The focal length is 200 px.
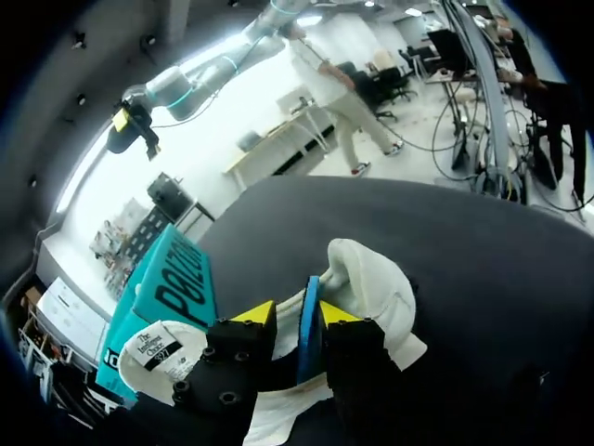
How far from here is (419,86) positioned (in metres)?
2.84

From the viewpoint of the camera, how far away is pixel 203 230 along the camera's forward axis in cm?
283.7

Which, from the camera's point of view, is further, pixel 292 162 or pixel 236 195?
pixel 292 162

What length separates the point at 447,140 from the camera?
54.85 inches

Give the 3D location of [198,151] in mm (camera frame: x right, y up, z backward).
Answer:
(-1465, 1123, -2450)

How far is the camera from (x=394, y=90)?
2.86 m

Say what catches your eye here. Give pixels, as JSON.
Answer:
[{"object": "blue insole", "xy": [308, 326]}]

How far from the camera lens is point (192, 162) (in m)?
2.45

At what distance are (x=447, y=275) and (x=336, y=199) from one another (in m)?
0.25

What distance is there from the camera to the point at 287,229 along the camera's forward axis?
1.292 feet

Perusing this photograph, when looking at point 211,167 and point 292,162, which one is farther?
point 292,162

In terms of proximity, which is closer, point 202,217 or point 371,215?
point 371,215

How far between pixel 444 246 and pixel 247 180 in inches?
120.47

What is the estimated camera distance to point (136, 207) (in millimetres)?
1958

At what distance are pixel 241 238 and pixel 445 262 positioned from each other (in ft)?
1.47

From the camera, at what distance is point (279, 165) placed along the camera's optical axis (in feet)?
10.37

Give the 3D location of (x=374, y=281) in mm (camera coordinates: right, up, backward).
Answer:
(40, -27, -94)

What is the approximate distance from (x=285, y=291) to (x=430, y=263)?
0.649 feet
